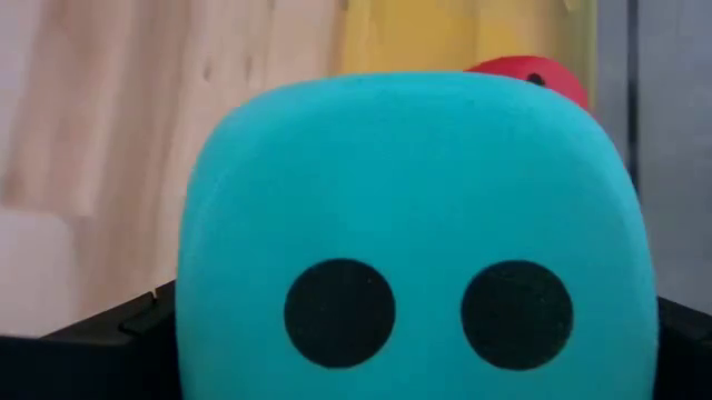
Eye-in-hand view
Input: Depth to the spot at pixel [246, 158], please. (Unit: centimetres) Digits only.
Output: 5.5
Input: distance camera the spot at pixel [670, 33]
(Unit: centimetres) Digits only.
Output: 181.5
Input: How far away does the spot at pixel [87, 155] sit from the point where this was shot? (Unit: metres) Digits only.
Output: 0.214
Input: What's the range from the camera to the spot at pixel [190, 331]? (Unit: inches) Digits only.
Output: 2.3
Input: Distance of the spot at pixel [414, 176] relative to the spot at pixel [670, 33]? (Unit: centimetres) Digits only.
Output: 249.7
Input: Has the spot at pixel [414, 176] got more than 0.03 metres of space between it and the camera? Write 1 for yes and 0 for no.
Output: 1
